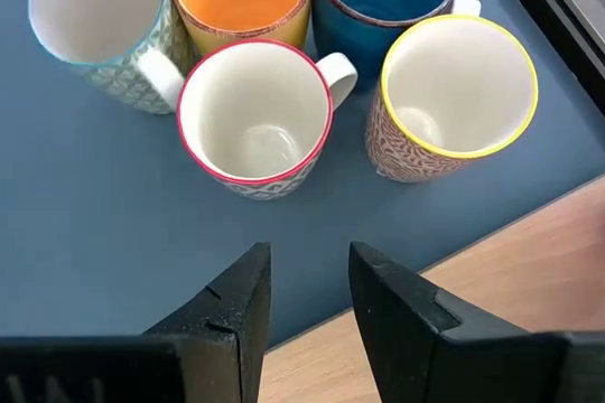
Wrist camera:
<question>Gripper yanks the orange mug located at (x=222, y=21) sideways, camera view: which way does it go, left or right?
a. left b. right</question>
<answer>b. right</answer>
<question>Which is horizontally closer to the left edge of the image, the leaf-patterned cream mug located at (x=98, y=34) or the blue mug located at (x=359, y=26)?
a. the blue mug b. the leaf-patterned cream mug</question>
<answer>b. the leaf-patterned cream mug</answer>
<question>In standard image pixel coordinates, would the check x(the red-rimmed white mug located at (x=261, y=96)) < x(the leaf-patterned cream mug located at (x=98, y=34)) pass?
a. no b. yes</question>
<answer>a. no</answer>
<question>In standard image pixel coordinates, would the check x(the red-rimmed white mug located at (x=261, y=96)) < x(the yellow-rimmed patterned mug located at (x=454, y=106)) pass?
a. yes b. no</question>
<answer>a. yes</answer>
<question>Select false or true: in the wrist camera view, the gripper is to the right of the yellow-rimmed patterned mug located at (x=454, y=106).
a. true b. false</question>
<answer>b. false</answer>
